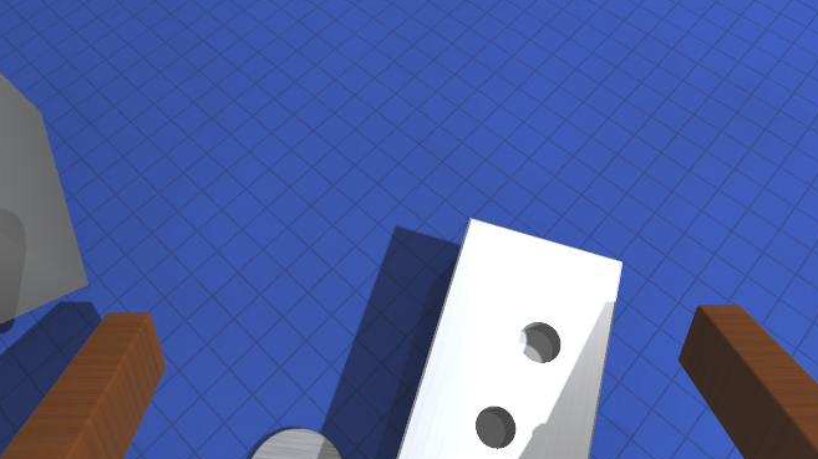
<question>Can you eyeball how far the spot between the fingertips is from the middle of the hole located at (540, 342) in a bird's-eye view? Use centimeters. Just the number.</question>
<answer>2.6</answer>
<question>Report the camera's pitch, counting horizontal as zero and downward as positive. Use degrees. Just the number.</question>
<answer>66</answer>
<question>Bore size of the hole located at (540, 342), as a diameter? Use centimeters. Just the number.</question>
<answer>0.9</answer>
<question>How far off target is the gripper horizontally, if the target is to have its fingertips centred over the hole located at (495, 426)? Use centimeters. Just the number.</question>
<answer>2.1</answer>
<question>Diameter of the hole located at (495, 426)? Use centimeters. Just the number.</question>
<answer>0.8</answer>
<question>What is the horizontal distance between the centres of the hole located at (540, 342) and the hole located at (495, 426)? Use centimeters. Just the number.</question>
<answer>2.1</answer>
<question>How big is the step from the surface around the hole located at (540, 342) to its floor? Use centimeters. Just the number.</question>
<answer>0.7</answer>
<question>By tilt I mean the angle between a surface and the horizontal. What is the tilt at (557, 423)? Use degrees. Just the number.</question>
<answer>0</answer>
